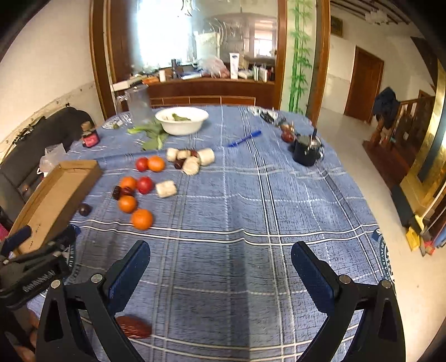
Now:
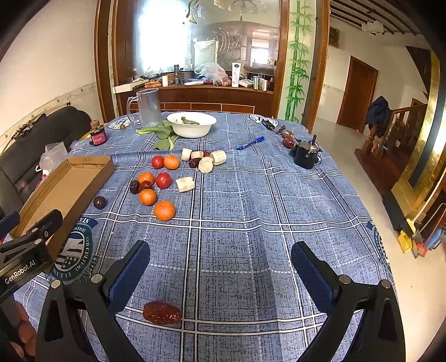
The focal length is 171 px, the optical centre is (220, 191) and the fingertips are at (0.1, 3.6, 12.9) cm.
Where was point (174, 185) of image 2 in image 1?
[156, 189]
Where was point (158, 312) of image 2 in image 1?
[129, 325]
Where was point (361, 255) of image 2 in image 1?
[362, 274]
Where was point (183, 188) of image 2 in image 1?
[164, 194]
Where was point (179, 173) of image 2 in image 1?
[163, 176]
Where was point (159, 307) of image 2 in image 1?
[130, 321]
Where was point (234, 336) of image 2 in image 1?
[202, 358]
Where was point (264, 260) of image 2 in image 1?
[243, 280]
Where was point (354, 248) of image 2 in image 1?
[354, 265]
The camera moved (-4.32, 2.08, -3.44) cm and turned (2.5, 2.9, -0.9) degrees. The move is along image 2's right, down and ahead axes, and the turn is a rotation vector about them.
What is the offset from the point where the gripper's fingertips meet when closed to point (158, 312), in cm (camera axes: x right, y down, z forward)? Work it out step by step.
Same point in image 1: (129, 325)
Lens distortion: too large to triangulate
Estimated depth: about 14.5 cm
Right of the camera: about -6.8 cm
Down from the camera: about 13.2 cm
From the fingertips = (right, down, depth) - fingertips = (-6.8, 13.2, 14.5) - (0.1, 3.6, 12.9) = (-6.9, 9.6, 1.6) cm
Between the fingers? no
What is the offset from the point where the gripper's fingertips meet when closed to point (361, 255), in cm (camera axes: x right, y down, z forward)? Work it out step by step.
Same point in image 1: (362, 274)
Lens distortion: too large to triangulate
Estimated depth: about 20.1 cm
Right of the camera: about 23.9 cm
Down from the camera: about 10.8 cm
From the fingertips = (right, down, depth) - fingertips = (23.9, 10.8, 20.1) - (0.1, 3.6, 12.9) = (23.8, 7.2, 7.2) cm
Between the fingers? no
